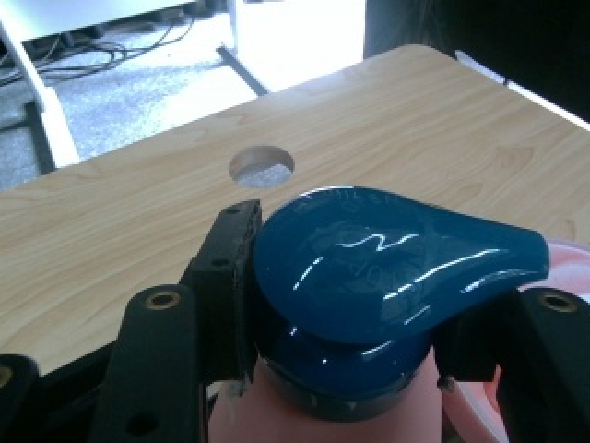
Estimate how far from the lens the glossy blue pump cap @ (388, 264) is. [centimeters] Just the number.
7.5
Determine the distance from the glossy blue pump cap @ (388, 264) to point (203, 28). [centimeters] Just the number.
201.8
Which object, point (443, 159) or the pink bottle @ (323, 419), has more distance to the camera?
point (443, 159)
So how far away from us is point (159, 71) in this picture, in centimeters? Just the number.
159.1
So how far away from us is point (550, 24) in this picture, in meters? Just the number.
1.062
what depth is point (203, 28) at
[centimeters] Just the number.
183.2
